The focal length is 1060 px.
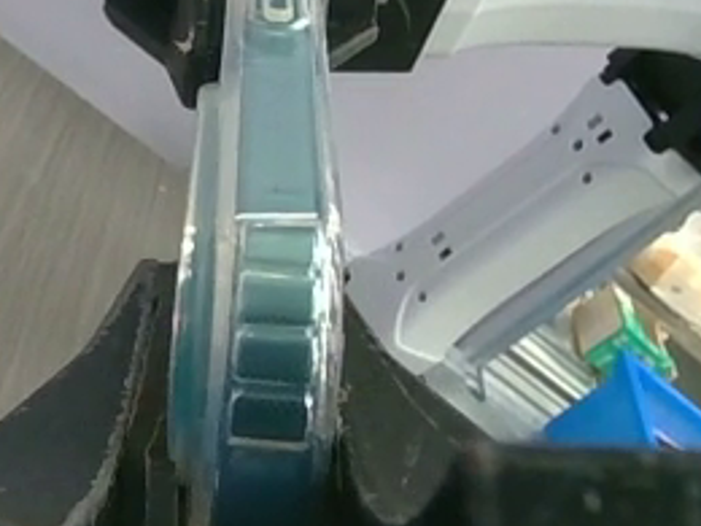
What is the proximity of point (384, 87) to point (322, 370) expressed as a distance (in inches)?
31.36

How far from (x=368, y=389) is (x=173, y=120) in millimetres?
776

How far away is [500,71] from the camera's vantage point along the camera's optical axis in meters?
0.86

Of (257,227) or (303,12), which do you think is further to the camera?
(303,12)

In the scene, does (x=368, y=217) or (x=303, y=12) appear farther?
(x=368, y=217)

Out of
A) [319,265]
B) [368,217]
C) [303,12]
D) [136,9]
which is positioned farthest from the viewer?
[368,217]

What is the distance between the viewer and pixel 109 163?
0.79 metres

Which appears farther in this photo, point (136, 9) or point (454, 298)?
point (454, 298)

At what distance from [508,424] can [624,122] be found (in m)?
0.51

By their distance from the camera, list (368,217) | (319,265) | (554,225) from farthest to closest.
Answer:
(368,217)
(554,225)
(319,265)

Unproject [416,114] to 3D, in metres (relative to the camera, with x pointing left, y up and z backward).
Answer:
(-0.054, 0.125, -0.885)

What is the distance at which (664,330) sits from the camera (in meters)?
1.46

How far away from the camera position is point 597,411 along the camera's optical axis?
0.98 m

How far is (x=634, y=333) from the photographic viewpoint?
121.0cm

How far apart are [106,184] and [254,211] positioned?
0.70 meters

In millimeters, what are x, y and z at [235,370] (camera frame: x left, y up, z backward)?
(9, -8, -85)

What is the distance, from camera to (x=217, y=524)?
0.09 metres

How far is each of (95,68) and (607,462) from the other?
0.83 m

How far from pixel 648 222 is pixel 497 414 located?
1.519 feet

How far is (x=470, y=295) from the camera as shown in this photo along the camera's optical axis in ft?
1.93

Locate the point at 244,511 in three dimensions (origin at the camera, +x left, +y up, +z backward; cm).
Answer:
(0.9, -2.0, -8.8)

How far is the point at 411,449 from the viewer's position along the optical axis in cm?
8.5

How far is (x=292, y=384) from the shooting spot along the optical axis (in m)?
0.09
